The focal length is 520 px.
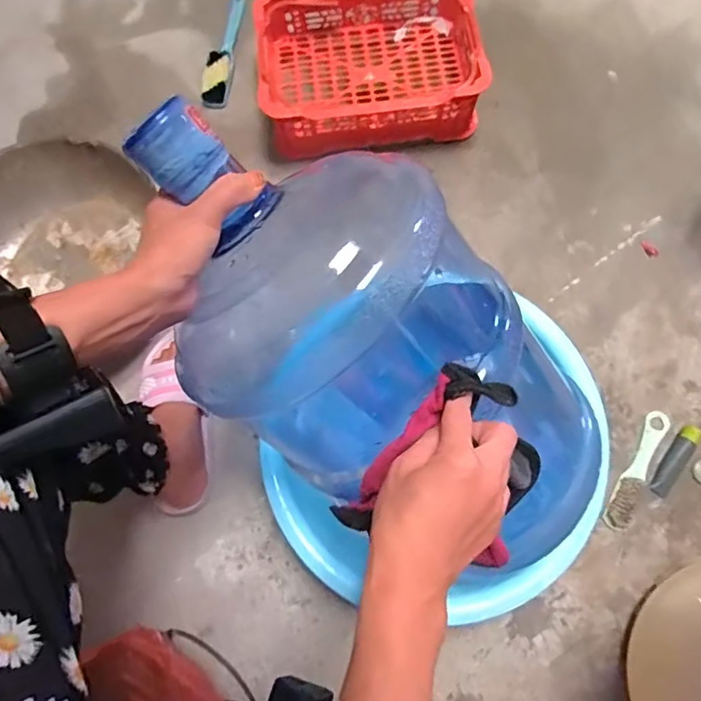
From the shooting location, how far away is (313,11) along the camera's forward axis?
0.772m

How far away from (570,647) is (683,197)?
641 millimetres

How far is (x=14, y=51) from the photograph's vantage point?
869 millimetres

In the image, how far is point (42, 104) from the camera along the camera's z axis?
877 mm

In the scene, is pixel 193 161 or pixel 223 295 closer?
pixel 193 161

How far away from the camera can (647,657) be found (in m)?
0.560

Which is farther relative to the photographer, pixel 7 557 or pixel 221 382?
pixel 221 382

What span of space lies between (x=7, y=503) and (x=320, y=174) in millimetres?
309

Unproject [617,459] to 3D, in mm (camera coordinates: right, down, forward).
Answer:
(347, 140, 670)

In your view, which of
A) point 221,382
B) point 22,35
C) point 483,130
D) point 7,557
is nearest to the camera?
point 7,557

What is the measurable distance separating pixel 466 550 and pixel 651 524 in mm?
468

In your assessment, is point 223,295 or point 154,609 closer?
point 223,295

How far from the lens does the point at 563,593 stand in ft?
2.103

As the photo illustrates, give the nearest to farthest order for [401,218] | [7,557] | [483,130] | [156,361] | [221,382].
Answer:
1. [7,557]
2. [401,218]
3. [221,382]
4. [156,361]
5. [483,130]

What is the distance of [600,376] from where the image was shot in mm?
696

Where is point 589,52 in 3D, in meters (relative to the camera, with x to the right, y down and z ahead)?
(0.402, -0.503, 0.825)

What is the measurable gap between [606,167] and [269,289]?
1.995 feet

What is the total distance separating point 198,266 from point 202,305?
11.9cm

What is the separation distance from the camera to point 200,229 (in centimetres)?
34.4

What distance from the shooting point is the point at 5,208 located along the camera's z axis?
78.3 cm

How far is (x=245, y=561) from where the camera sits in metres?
0.671

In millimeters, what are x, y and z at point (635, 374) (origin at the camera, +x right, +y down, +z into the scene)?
(388, 31, 693)

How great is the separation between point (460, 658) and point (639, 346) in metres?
0.459
